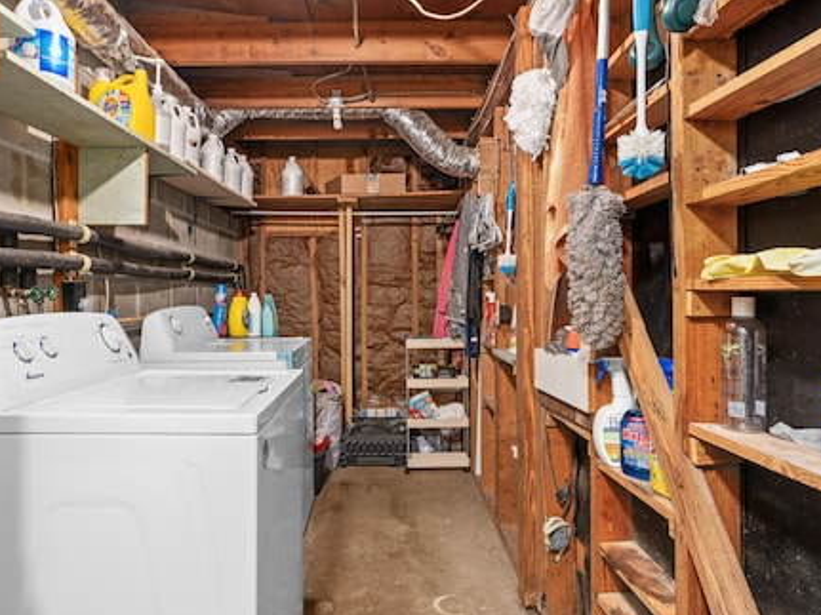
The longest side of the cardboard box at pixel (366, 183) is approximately 0.49 metres.
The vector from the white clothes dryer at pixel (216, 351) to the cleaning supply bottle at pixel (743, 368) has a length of 2.01 metres.
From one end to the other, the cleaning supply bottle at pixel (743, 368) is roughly 0.26 metres.
